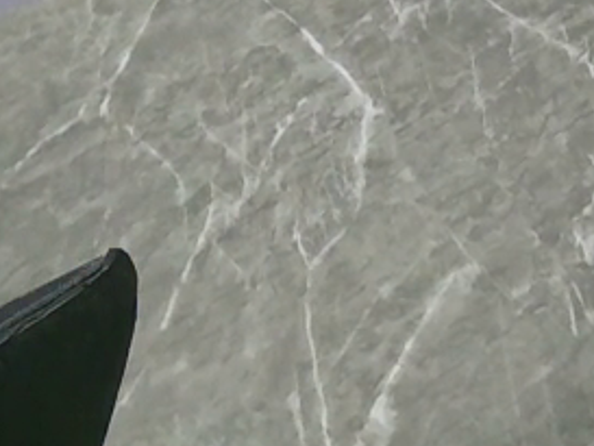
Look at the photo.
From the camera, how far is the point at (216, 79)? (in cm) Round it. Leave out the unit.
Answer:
57
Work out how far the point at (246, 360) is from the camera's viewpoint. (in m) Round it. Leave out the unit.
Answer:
0.44
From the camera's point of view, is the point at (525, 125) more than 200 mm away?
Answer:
Yes
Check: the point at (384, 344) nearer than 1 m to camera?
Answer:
Yes
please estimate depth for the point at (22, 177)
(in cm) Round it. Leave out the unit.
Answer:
56
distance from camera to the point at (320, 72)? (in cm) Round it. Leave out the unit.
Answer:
55
